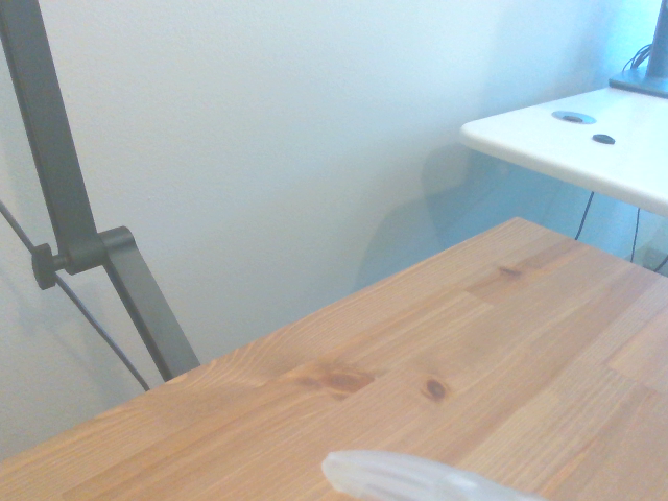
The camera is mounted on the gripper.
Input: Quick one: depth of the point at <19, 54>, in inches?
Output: 19.3 inches.
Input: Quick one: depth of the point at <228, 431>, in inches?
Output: 15.5 inches.
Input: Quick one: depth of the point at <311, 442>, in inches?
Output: 15.3 inches.
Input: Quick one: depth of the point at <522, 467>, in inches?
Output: 15.3 inches.
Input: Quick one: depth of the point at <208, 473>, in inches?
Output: 14.3 inches.
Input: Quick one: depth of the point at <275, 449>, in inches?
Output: 15.0 inches.
